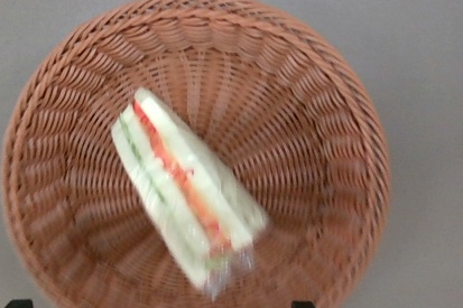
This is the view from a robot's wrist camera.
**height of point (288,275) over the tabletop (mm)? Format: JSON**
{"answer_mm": 21}

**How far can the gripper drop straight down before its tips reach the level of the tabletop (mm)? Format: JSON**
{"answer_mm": 221}

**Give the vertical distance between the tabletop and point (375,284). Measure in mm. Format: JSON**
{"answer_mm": 0}

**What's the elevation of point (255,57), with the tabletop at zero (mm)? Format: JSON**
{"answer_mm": 22}

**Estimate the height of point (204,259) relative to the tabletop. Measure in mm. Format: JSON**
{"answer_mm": 127}

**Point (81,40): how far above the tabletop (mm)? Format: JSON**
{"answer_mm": 57}

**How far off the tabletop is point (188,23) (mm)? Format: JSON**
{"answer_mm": 46}

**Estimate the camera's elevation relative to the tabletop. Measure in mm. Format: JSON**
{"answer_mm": 367}

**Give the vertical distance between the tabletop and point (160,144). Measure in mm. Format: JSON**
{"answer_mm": 70}

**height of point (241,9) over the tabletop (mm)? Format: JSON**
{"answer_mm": 58}

